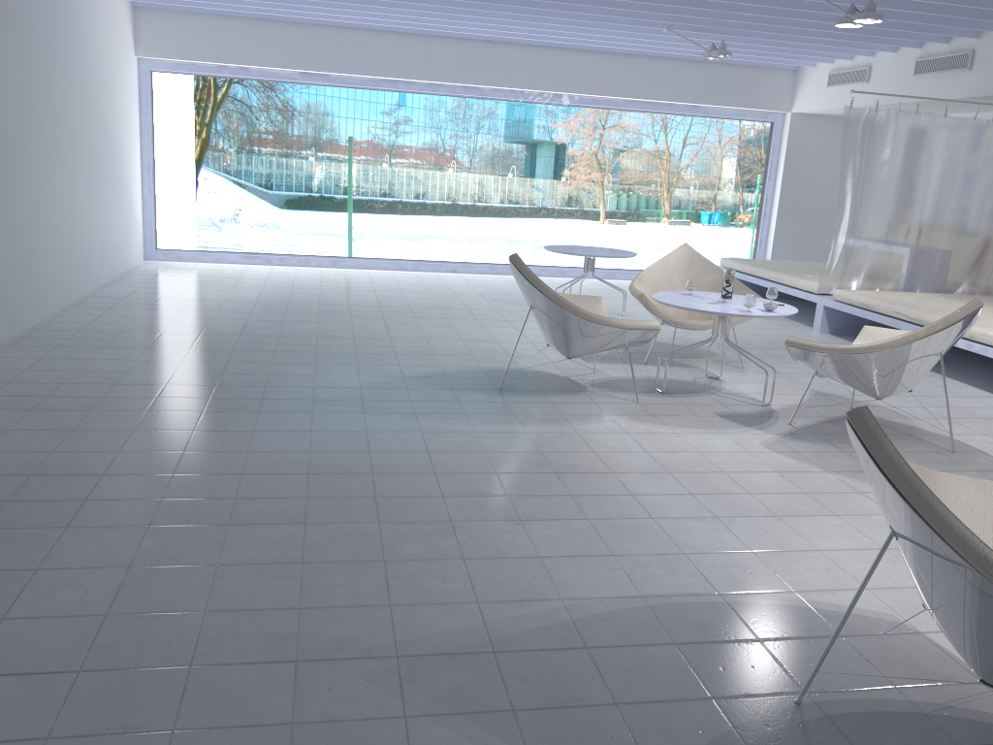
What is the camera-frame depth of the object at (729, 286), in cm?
497.4
